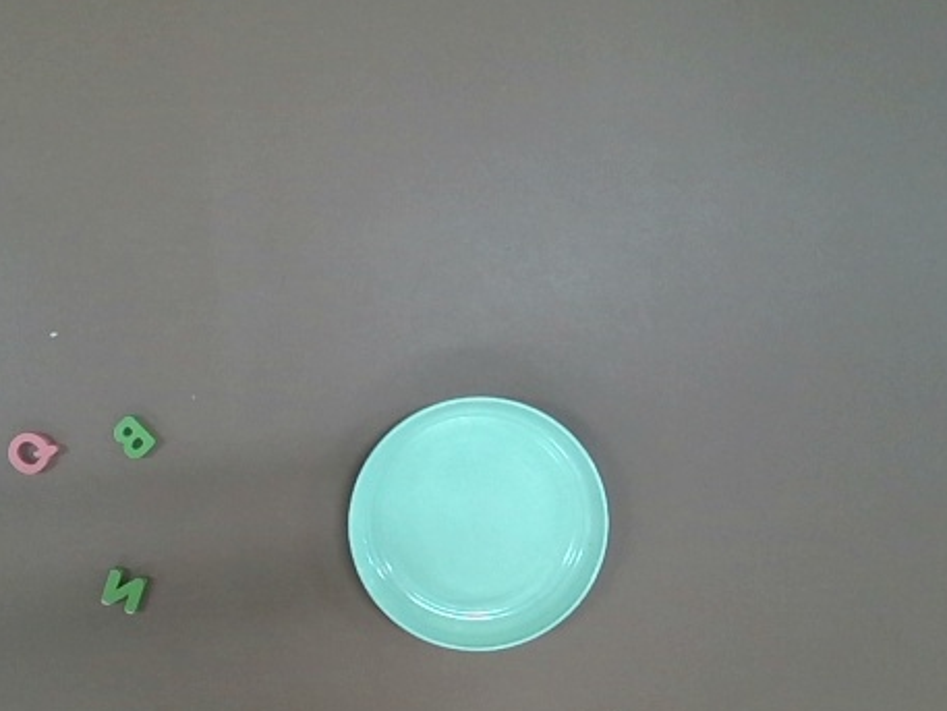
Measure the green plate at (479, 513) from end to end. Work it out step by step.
Actual span ≈ 19.8 cm
Edge pixels: (349, 524), (608, 524)
Span in the image = 608 − 349 = 259 px
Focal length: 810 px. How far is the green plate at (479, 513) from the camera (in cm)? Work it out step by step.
Distance from the camera = focal length × actual span / span in the image = 810 × 19.8 / 259 = 61.9 cm
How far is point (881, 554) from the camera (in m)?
0.63
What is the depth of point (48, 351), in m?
0.62
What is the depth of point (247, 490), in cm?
63.5
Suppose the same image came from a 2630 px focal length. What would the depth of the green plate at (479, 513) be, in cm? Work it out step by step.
Distance from the camera = focal length × actual span / span in the image = 2630 × 19.8 / 259 = 201.1 cm
